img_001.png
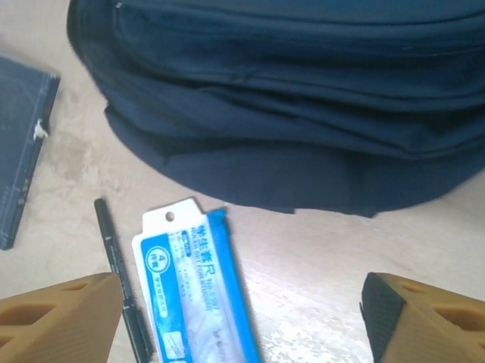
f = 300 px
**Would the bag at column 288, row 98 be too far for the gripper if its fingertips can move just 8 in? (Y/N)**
N

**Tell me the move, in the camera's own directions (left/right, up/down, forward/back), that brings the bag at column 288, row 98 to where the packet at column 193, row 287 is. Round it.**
left: 2 in, down: 5 in and forward: 3 in

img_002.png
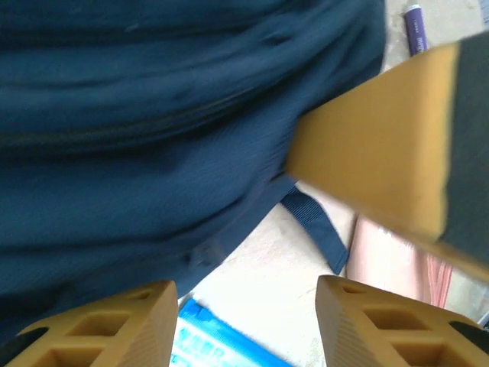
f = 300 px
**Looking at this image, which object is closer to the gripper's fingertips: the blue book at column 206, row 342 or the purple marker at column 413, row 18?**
the blue book

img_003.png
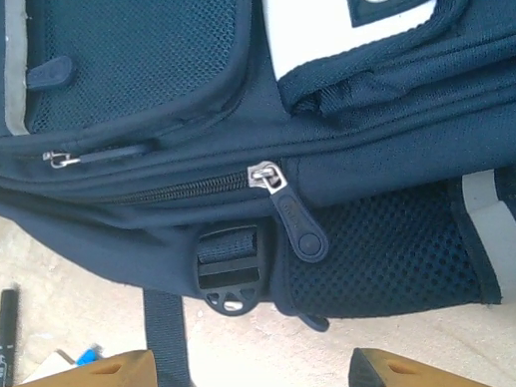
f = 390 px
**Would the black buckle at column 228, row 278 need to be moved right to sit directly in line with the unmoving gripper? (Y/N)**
Y

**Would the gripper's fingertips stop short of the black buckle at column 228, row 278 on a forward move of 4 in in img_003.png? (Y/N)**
N

